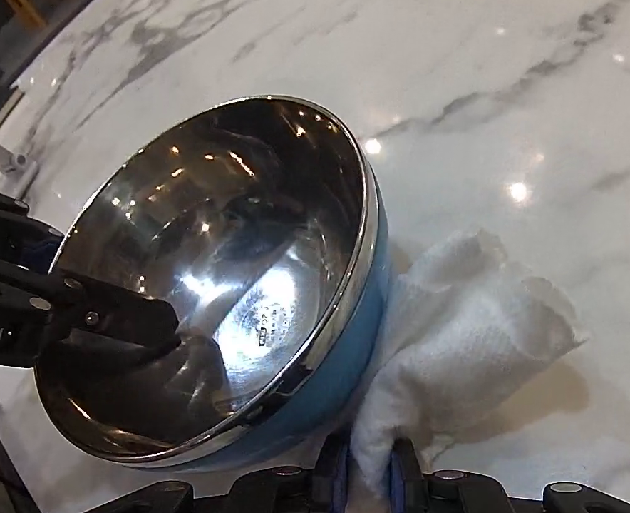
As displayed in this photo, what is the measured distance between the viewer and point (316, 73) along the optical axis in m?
0.295

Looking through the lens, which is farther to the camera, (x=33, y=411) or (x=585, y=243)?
(x=33, y=411)

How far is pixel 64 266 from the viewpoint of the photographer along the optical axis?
0.185m

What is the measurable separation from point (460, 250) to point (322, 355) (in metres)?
0.047

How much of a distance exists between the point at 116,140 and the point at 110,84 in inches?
4.33

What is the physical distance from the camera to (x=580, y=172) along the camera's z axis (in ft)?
0.605

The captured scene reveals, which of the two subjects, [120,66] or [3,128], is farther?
[3,128]

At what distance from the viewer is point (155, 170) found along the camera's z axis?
188mm

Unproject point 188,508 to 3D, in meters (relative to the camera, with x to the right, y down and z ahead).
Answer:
(-0.022, 0.041, 0.080)

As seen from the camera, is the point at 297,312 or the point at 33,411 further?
the point at 33,411

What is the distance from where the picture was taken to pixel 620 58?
0.678 feet

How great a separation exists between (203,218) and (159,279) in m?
0.027

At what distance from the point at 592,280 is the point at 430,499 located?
10.4 cm

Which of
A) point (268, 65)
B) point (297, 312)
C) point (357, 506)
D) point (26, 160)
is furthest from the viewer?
point (26, 160)

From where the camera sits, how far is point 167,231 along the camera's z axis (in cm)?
19.0

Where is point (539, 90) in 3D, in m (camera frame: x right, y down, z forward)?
(0.098, -0.076, 0.216)

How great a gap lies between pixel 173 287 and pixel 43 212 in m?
0.247

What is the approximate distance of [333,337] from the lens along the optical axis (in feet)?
0.377

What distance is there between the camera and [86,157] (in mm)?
381

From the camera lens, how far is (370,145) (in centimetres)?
24.1

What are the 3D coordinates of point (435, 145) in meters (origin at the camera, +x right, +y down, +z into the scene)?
(0.051, -0.049, 0.223)

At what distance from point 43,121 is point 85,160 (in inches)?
6.58

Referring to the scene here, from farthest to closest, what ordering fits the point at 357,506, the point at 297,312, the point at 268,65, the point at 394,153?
the point at 268,65 → the point at 394,153 → the point at 297,312 → the point at 357,506
